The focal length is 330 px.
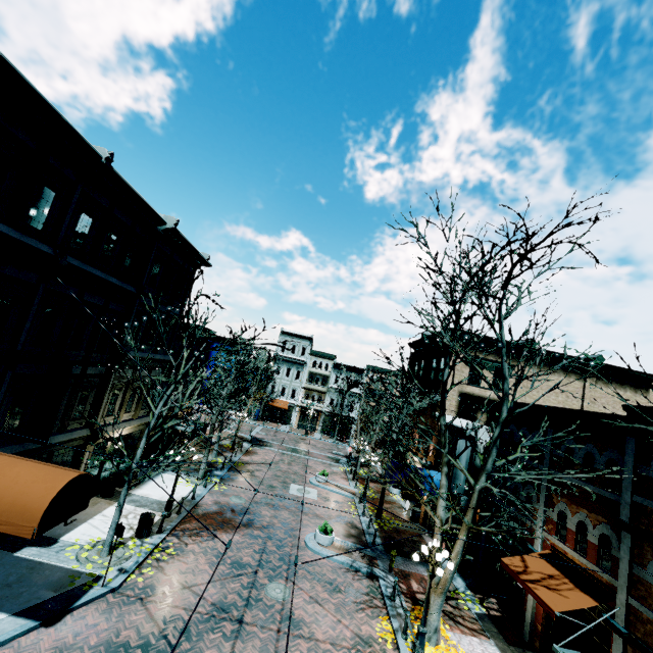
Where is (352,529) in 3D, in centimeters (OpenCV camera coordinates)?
(159, 1235, 1991)

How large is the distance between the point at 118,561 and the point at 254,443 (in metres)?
22.7

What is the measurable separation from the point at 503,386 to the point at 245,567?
12906 millimetres

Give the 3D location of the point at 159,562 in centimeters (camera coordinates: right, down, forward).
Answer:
(-660, 934, 1291)

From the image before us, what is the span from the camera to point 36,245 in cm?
1025

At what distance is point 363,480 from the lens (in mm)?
30484

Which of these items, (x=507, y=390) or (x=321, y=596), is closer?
(x=507, y=390)

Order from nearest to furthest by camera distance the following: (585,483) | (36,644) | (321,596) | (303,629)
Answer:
(36,644), (303,629), (585,483), (321,596)

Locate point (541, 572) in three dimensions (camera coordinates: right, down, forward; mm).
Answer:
(7842, 8997, 11922)

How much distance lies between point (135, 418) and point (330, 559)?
12790 mm

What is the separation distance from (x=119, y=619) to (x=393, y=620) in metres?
9.48

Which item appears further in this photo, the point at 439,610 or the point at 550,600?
the point at 439,610

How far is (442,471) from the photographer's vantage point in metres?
13.4

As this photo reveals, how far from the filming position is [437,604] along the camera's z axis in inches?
469

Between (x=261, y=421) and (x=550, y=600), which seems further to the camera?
(x=261, y=421)

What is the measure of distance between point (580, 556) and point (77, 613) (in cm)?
1675

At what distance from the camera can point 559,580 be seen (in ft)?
37.5

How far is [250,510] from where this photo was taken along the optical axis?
19203 mm

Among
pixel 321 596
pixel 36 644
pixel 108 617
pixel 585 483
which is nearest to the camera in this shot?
pixel 36 644

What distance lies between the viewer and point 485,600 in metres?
15.3

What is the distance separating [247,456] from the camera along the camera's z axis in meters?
29.8

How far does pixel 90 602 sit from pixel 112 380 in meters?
8.54

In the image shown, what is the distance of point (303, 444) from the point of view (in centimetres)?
4028
